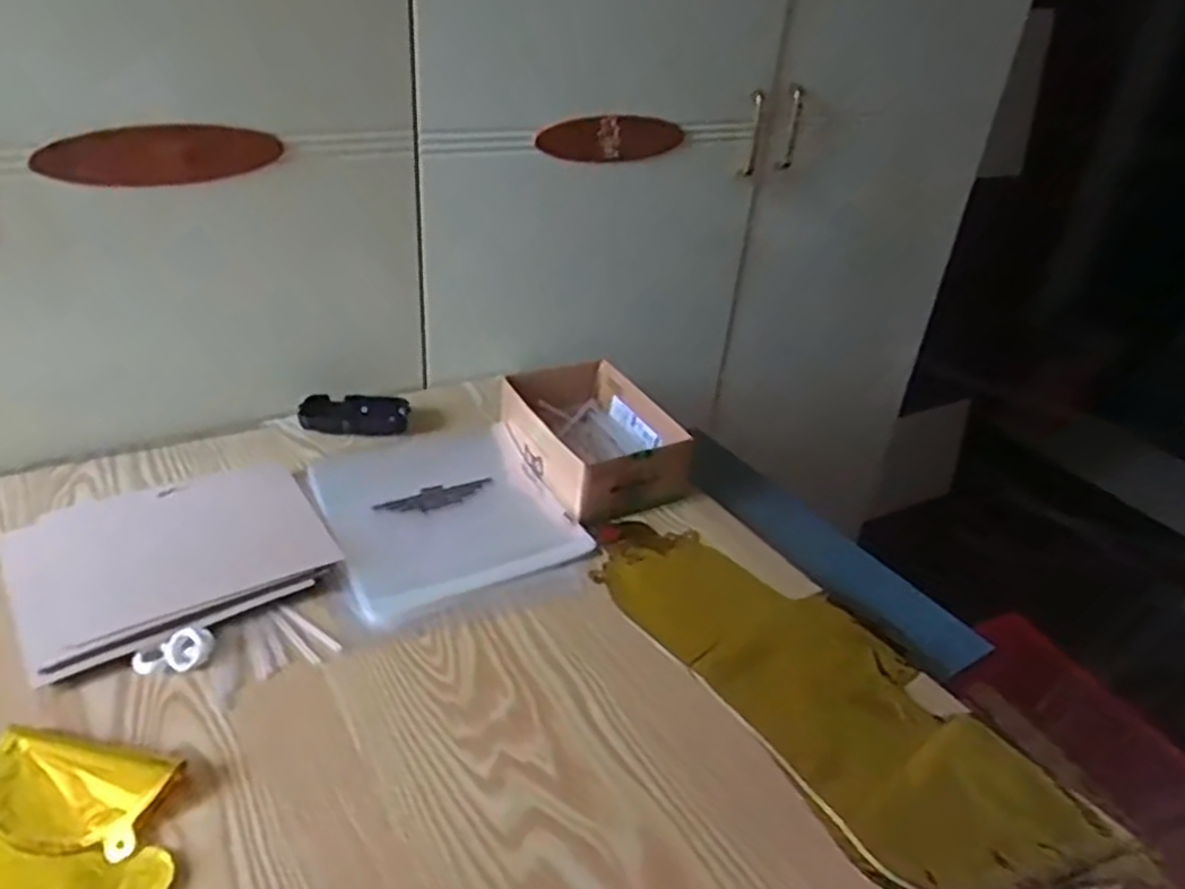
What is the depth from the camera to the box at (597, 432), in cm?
83.5
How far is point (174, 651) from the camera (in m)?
0.558
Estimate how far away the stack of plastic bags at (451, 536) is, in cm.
74.1
